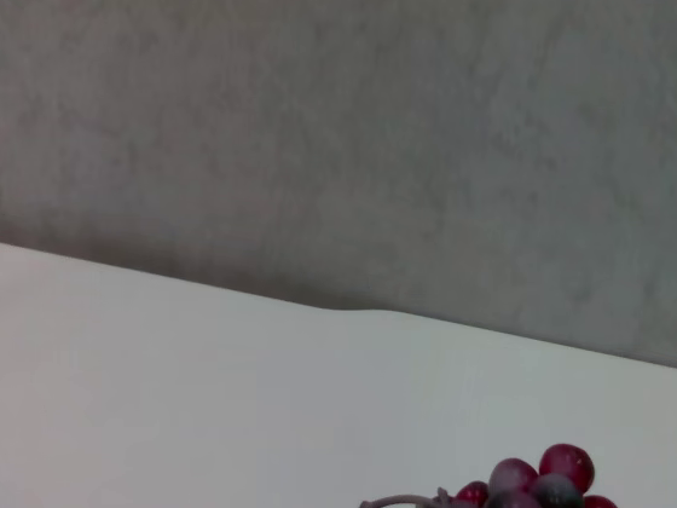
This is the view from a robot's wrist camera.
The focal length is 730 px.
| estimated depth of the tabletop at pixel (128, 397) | 414 mm |
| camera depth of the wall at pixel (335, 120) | 533 mm |
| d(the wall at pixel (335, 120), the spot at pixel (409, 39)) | 77 mm |
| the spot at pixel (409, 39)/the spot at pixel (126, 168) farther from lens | the spot at pixel (126, 168) |
